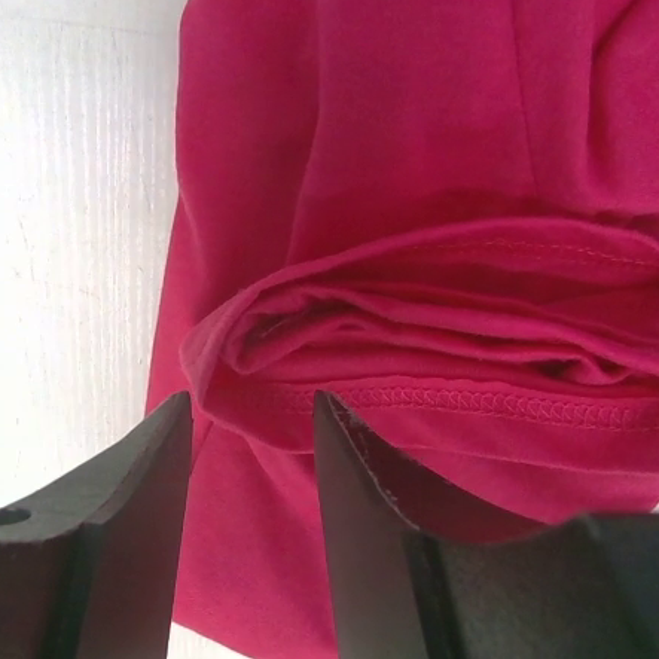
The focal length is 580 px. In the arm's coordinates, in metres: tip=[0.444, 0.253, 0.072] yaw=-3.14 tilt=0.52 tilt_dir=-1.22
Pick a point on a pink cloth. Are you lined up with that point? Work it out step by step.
Pink cloth: pixel (451, 217)
Where the gripper would land: (268, 364)
Offset right in the image ≈ 0.047 m
Offset up in the image ≈ 0.044 m
Image right, in the arm's axes = (cos(yaw), sin(yaw)) = (cos(-3.14), sin(-3.14)) = (-1.000, -0.002)
Image up, in the arm's axes = (-sin(yaw), cos(yaw)) = (0.002, -1.000)
Move = offset right × image right + offset up × image up = 0.047 × (-1.000, -0.002) + 0.044 × (0.002, -1.000) = (-0.047, -0.044) m
New position = tip + move = (0.444, 0.253) + (-0.047, -0.044) = (0.397, 0.209) m
Distance to move = √((-0.047)² + (-0.044)²) = 0.064 m
Lined up (within 0.02 m)? 0.064 ≥ 0.02, so no
